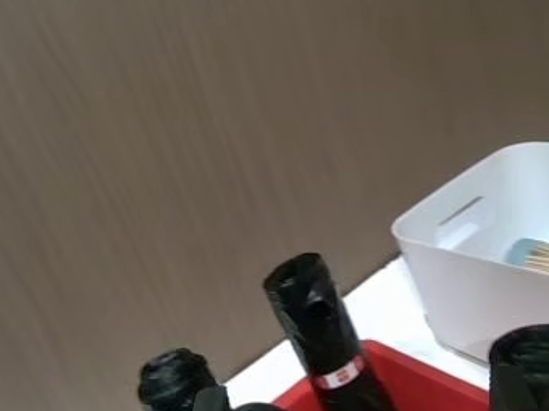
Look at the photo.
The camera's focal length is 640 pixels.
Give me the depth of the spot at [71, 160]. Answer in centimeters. 50.5
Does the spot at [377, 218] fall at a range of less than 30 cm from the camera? No
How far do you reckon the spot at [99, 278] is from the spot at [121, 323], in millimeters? 45
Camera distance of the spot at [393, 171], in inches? 27.4
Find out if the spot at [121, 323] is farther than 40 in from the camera No
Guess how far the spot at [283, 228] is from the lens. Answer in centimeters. 62.4
